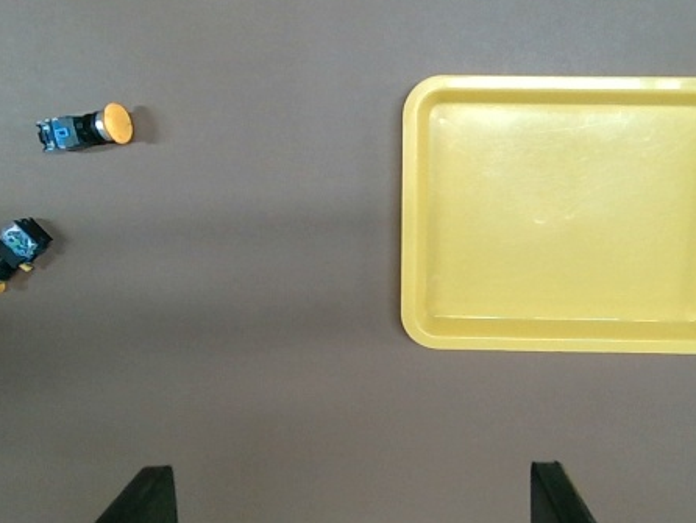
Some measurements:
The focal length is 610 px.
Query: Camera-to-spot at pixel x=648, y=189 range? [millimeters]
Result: 569
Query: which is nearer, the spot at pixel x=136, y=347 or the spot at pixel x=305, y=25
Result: spot at pixel x=305, y=25
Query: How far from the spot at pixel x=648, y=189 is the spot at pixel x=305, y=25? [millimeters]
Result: 369
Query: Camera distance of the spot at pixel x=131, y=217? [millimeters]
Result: 637
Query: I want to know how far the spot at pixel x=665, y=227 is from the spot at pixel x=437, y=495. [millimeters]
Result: 375
